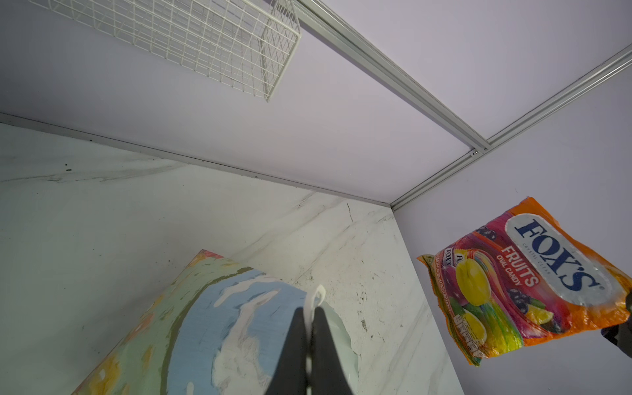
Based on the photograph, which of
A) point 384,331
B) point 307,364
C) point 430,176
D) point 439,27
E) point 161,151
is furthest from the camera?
point 430,176

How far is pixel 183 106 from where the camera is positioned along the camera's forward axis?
446 mm

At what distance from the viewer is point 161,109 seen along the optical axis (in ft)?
1.46

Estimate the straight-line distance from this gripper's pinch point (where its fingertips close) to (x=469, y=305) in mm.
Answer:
210

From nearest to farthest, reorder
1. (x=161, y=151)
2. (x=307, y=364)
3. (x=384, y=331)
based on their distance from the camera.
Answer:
(x=307, y=364)
(x=161, y=151)
(x=384, y=331)

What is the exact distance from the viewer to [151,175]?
46.6cm

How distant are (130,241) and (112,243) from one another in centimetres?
2.4

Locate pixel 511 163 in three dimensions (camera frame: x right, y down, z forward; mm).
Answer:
(646, -93, 712)

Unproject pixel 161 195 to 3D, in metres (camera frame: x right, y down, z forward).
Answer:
(-0.307, 0.002, 0.458)

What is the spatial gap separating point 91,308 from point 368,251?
66.6 centimetres

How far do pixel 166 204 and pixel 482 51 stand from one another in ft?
2.39

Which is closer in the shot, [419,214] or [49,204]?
[49,204]

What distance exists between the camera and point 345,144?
628 millimetres

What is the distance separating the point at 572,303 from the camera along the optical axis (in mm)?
175

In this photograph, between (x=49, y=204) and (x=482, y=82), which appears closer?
(x=49, y=204)

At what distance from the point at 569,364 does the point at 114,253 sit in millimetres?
1059

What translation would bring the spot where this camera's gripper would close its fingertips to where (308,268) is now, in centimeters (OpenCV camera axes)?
(-0.4, 12.8, 48.1)

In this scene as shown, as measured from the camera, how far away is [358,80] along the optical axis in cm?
47.4

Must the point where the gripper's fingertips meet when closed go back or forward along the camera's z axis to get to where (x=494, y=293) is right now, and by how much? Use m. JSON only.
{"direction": "forward", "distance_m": 0.113}

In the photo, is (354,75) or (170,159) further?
(170,159)

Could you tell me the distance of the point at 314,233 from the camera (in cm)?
64.5

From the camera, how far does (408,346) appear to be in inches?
25.19

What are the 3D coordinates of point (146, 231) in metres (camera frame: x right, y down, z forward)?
(-0.305, 0.064, 0.412)

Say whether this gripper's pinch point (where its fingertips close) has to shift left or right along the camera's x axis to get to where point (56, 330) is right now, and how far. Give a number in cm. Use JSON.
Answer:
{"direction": "left", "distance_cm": 34.0}

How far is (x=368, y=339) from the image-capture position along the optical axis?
1.884 ft

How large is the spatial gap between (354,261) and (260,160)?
0.40 metres

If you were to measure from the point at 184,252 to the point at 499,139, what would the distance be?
95.6cm
